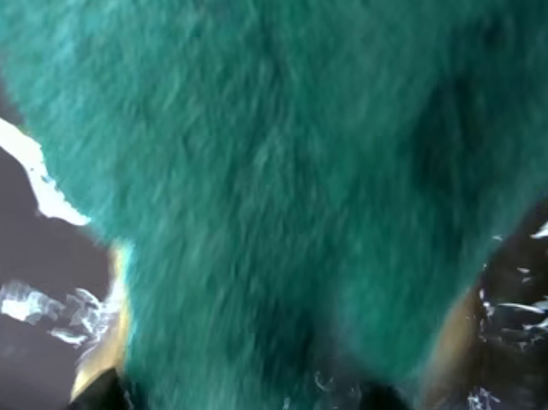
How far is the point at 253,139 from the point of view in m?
0.078

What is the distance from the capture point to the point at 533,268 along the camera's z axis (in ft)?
0.298

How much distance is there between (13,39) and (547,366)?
0.370ft

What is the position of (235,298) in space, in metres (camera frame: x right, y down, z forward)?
(-0.006, 0.015, 0.082)

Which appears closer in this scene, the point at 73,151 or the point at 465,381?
the point at 73,151

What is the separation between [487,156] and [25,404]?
4.89 inches

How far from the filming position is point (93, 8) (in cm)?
7.2

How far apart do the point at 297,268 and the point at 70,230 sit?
46 mm

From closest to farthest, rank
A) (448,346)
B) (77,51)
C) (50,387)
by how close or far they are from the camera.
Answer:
(77,51) < (448,346) < (50,387)

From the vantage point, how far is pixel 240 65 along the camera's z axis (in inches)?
2.94

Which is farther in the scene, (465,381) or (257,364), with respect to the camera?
(465,381)

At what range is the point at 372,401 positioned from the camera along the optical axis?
7.8cm

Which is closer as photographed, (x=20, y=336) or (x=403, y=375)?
(x=403, y=375)

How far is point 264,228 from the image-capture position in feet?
0.265

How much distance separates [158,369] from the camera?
0.275 ft

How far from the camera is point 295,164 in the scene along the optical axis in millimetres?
79

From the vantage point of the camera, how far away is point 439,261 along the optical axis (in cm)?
8.8

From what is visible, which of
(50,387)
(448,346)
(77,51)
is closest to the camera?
(77,51)

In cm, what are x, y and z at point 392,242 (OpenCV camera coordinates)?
(2.0, 0.6, 8.5)

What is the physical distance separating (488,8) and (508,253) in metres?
0.041

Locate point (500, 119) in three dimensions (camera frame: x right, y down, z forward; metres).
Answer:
(0.035, -0.013, 0.080)

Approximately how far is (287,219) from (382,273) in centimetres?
1.9
